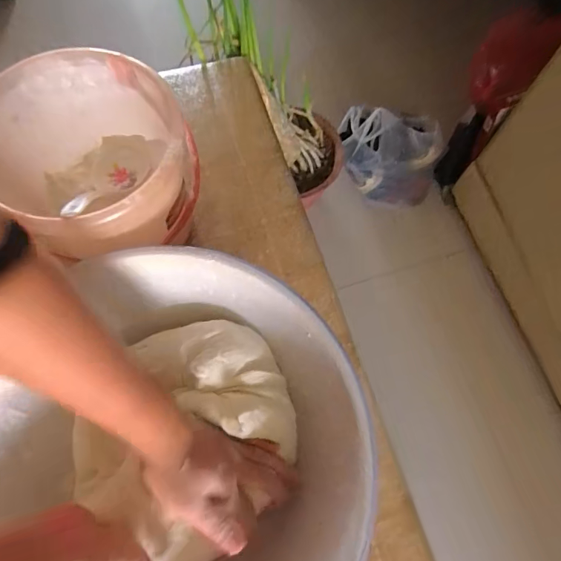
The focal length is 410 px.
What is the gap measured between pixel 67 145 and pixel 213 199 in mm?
195

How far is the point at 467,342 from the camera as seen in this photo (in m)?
1.090

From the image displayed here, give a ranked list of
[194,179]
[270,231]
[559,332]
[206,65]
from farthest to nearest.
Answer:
[559,332] > [206,65] > [270,231] > [194,179]

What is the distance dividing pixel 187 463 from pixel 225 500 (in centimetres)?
5.4

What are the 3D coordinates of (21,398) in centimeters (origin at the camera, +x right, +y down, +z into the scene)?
(-27.0, 12.3, 43.1)

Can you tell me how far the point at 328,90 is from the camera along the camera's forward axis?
6.563ft

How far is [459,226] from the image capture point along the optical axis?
3.817ft

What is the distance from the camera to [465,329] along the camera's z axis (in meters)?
1.093

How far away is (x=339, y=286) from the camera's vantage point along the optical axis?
109.2cm

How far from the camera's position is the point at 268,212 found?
589 millimetres

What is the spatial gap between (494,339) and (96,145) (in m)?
1.038

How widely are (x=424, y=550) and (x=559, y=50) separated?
34.97 inches

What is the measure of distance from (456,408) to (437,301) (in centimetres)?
27.9

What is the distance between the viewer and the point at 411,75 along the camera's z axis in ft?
6.057

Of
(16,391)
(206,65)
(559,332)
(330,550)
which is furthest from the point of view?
(559,332)

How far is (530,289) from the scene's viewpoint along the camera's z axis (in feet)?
3.547

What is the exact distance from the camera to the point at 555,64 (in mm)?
813

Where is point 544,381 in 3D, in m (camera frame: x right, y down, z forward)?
(0.690, 0.265, 1.081)

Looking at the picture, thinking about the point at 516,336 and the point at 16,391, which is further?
the point at 516,336

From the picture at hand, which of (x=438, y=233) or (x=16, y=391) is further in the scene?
(x=438, y=233)

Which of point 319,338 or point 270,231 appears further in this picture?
point 270,231

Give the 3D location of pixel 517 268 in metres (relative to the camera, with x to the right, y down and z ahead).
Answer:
(0.628, -0.032, 1.095)

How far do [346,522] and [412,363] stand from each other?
32.15 inches
